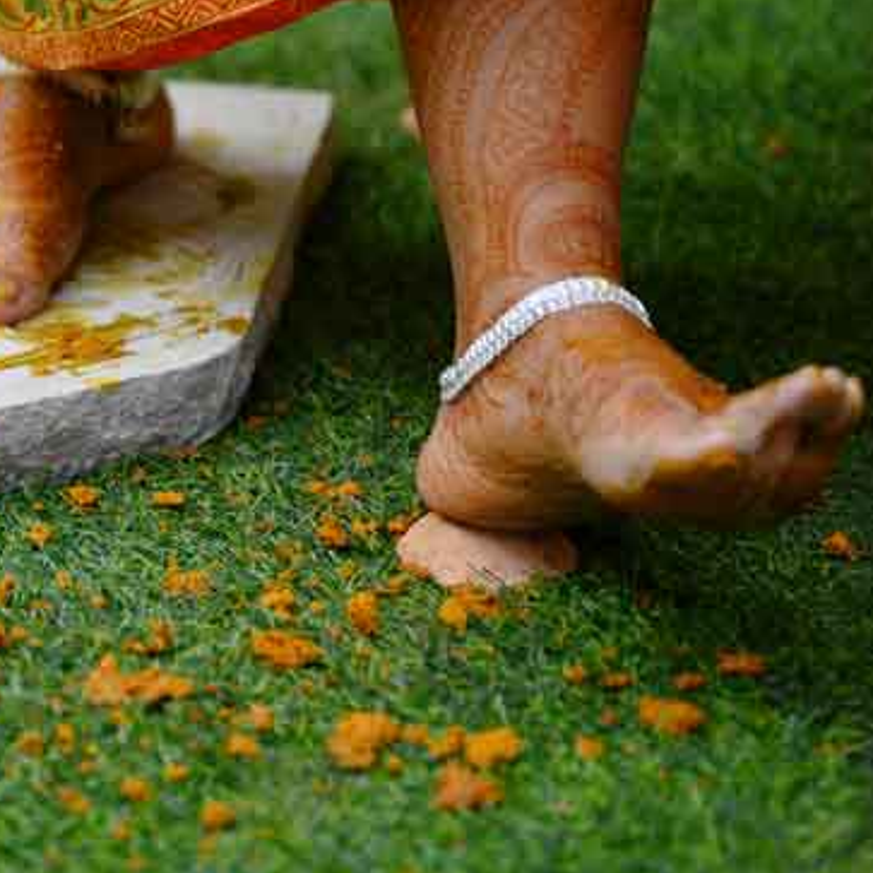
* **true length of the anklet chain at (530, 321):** 0.09 m
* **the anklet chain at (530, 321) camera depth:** 1.39 m
